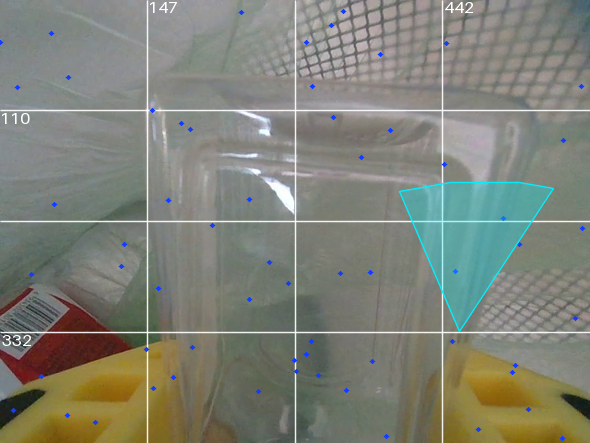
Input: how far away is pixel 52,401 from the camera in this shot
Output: 6 cm
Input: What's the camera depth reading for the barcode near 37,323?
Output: 18 cm
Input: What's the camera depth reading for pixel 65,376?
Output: 7 cm
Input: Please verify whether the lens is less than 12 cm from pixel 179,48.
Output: Nope
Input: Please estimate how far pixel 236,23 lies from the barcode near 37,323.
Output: 25 cm
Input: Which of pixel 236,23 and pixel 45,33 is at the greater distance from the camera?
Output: Pixel 236,23
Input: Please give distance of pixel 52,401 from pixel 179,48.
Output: 26 cm
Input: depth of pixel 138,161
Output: 24 cm
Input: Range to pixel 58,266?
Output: 22 cm
